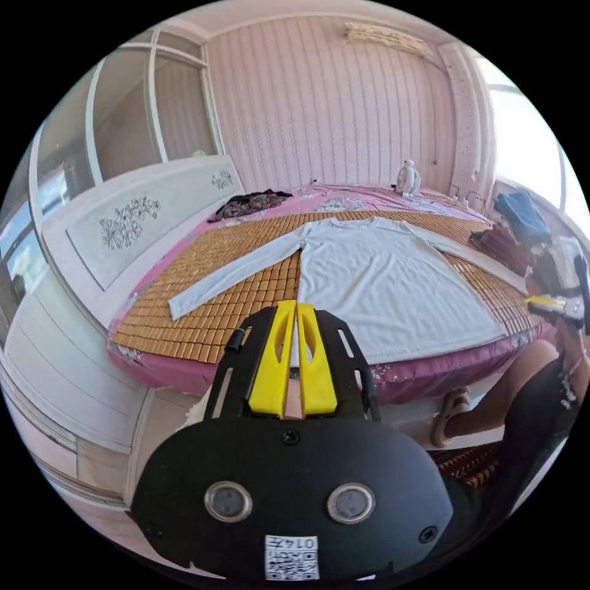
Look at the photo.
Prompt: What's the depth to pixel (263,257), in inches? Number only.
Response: 24.3

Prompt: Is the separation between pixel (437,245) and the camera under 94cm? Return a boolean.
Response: true

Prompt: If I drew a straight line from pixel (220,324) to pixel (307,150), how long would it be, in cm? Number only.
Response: 210.7

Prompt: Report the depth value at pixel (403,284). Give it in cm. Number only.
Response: 40.8

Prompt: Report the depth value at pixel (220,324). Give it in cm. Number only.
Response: 40.8

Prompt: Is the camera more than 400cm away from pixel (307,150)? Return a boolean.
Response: false

